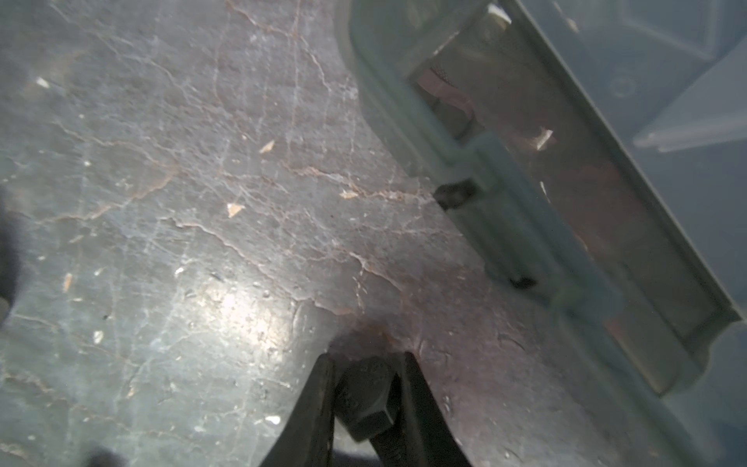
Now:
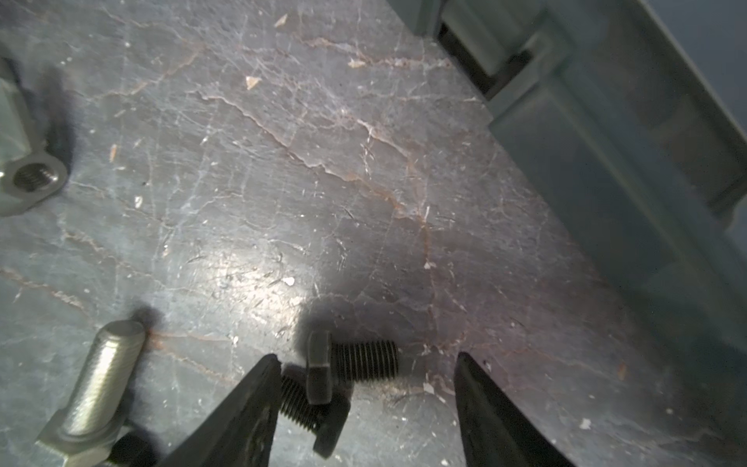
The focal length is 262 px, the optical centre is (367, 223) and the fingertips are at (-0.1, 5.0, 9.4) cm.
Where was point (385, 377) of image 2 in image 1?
out of view
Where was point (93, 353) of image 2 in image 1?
out of view
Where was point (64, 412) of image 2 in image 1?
out of view
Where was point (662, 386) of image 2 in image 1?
out of view
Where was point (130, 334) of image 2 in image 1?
out of view
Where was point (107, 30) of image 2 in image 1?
[62, 147]
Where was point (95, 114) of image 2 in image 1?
[46, 239]
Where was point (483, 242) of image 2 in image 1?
[478, 375]
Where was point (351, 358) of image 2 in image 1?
out of view
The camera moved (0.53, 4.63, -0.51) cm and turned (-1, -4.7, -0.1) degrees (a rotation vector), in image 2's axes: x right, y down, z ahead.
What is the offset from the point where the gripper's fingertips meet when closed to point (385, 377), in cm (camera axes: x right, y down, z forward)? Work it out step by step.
Same point in image 1: out of view, so can't triangulate
Depth ≈ 10.0 cm
Right of the camera ≈ 0.7 cm
Down from the camera ≈ 5.5 cm
From the fingertips = (right, down, depth) - fingertips = (0.7, 5.5, 10.0) - (-0.1, 5.0, 9.4) = (0.8, 0.5, 0.6) cm
Is that point where the fingertips would close? yes
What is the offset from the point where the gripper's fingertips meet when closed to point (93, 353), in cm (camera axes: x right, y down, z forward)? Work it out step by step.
Same point in image 1: out of view, so can't triangulate
Depth ≈ 10.2 cm
Right of the camera ≈ -10.7 cm
Down from the camera ≈ 4.8 cm
From the fingertips = (right, down, depth) - fingertips = (-10.7, 4.8, 10.2) - (-0.1, 5.0, 9.4) = (-10.6, -0.2, 0.8) cm
Is that point where the fingertips would close? no
